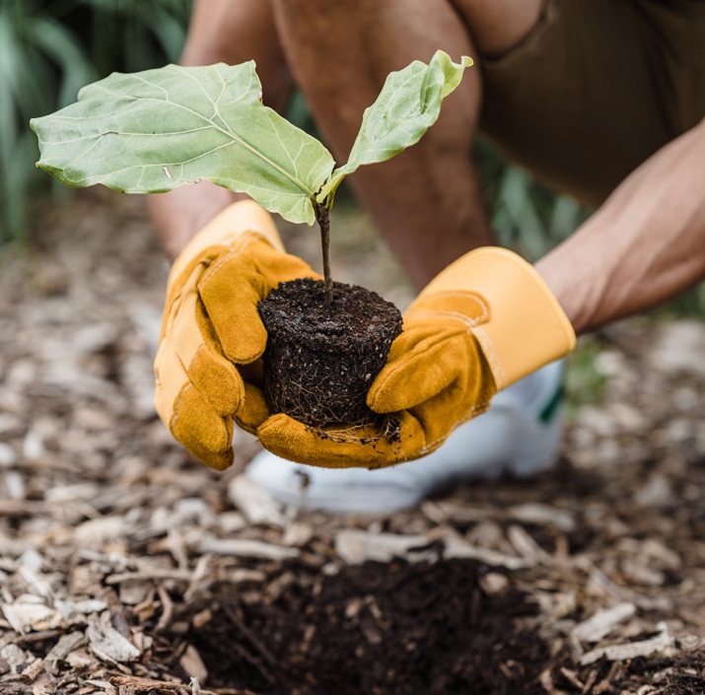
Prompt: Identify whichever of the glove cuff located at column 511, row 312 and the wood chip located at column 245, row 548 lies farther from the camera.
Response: wood chip

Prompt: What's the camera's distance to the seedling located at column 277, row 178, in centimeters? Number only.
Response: 93.2

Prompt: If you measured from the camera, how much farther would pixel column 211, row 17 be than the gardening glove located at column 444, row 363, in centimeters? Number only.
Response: 35.2

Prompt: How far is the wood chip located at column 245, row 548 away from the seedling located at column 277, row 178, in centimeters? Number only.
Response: 40.5

